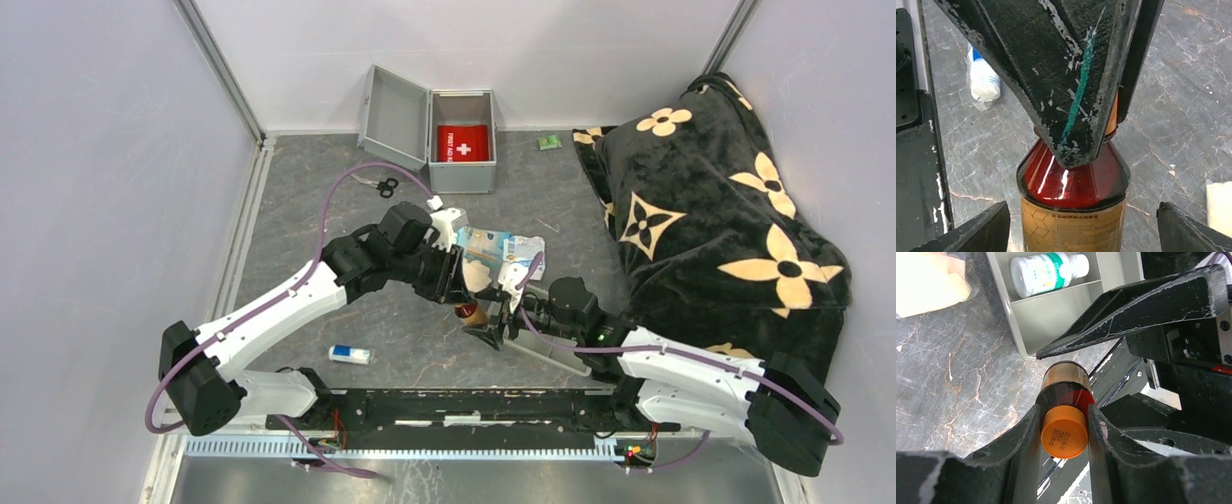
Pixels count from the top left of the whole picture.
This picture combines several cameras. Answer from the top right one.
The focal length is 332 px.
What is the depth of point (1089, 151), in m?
0.100
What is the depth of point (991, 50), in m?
0.087
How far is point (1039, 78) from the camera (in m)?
0.090
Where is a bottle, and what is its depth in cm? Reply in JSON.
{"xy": [1073, 239], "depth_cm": 11.9}
